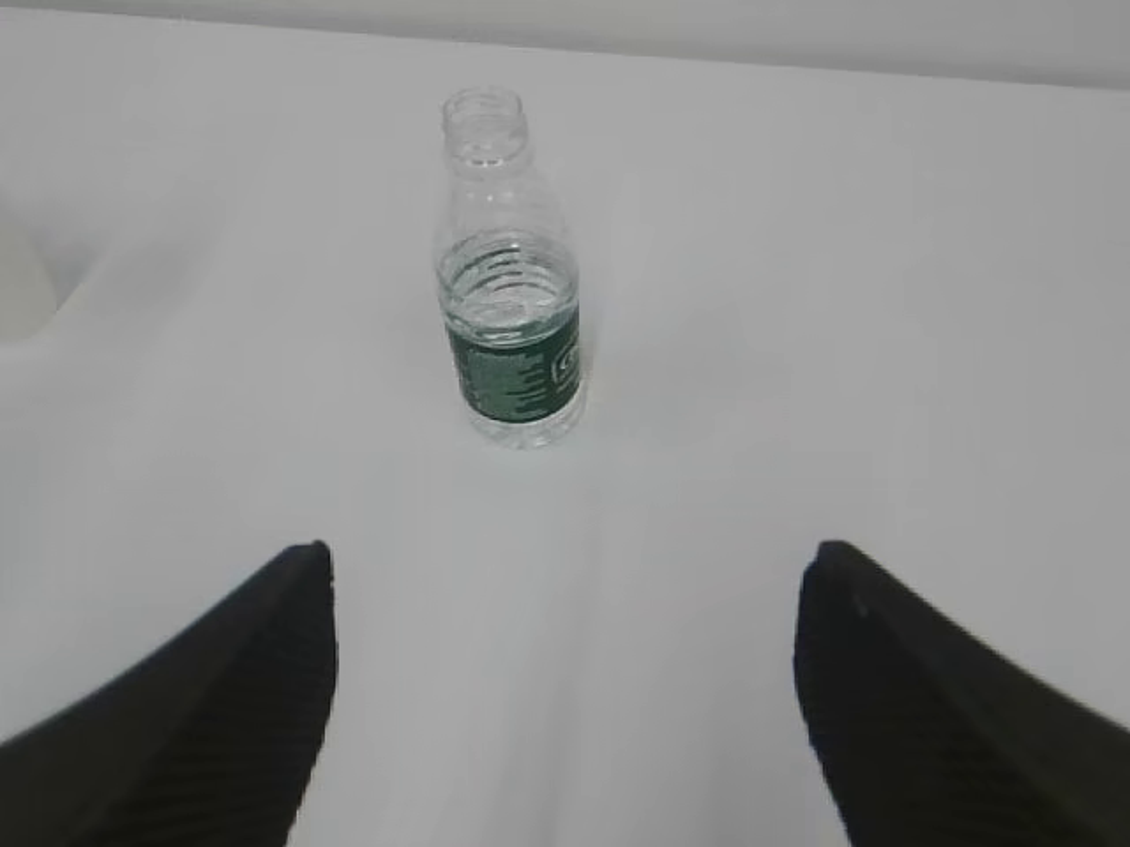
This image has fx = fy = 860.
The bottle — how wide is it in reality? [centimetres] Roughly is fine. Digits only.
6
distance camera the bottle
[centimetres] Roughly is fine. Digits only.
35
